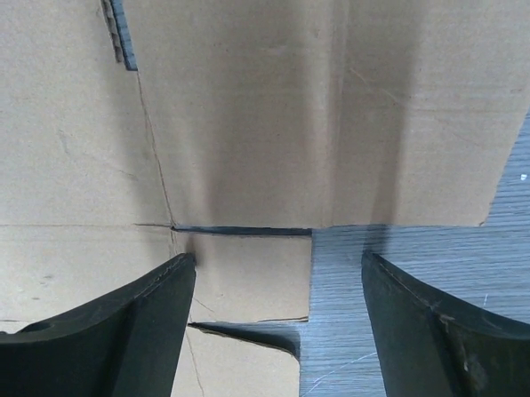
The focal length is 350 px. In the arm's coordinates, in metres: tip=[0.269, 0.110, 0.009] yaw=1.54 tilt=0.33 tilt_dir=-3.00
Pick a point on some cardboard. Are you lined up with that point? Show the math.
Cardboard: at (301, 113)
Going straight down, the gripper lands at: (274, 258)
Offset right in the picture ≈ 0.010 m
Offset up in the picture ≈ 0.062 m
Picture right, in the arm's axes = (cos(yaw), sin(yaw)) = (cos(1.54), sin(1.54)) = (0.031, 1.000)
Picture up, in the arm's axes = (-sin(yaw), cos(yaw)) = (-1.000, 0.031)
Move = offset right · picture right + offset up · picture up = 0.010 · (0.031, 1.000) + 0.062 · (-1.000, 0.031) = (-0.062, 0.012) m
Goal = tip + move = (0.269, 0.110) + (-0.062, 0.012) = (0.207, 0.122) m
Length of the move = √((-0.062)² + 0.012²) = 0.063 m
Lined up (within 0.02 m)? 0.063 ≥ 0.02, so no
